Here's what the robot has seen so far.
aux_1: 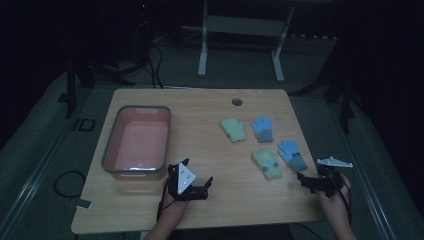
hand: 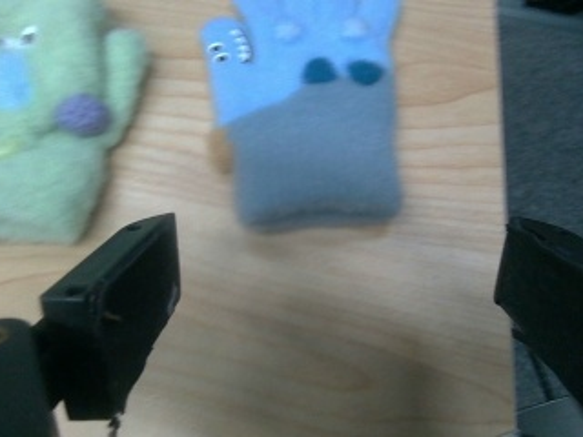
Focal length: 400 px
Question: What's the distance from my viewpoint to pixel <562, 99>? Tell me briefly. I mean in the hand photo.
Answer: By my estimate, pixel <562, 99> is 917 mm from the camera.

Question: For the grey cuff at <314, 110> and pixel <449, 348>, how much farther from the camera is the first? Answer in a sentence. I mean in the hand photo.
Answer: Taking pixel <449, 348> as the reference, the grey cuff at <314, 110> is farther away by 22 mm.

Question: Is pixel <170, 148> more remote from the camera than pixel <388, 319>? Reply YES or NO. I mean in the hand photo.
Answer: YES

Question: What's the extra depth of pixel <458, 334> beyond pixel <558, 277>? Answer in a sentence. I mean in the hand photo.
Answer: The distance from the camera to pixel <458, 334> exceeds that to pixel <558, 277> by 52 mm.

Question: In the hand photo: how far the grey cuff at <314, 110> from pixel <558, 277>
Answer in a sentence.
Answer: Going straight from the grey cuff at <314, 110> to pixel <558, 277> covers 97 mm.

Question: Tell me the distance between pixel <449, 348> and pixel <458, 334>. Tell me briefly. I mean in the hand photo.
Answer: The distance of pixel <449, 348> from pixel <458, 334> is about 6 mm.

